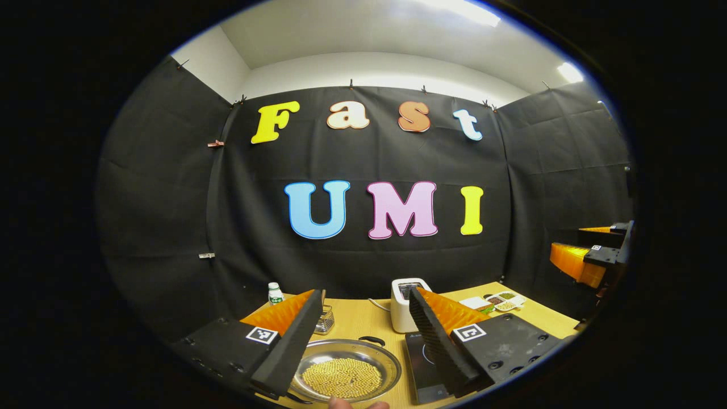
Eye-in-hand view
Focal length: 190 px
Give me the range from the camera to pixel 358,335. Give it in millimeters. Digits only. 490
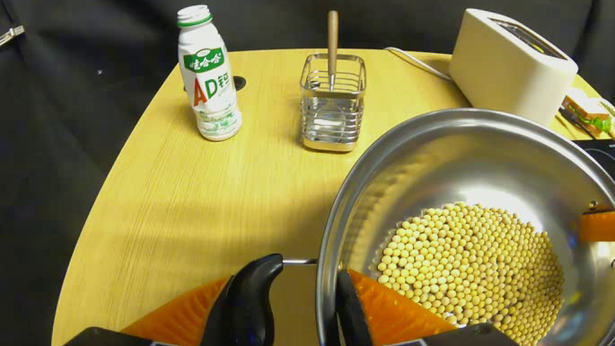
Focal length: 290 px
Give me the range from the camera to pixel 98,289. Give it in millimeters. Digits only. 224
